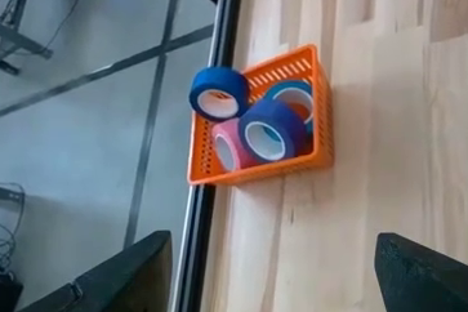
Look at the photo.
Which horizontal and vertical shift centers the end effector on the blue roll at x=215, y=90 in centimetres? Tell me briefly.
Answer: The move is 3.4cm left and 0.2cm up.
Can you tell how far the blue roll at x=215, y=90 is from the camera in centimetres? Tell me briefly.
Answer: Looks like 42.0cm.
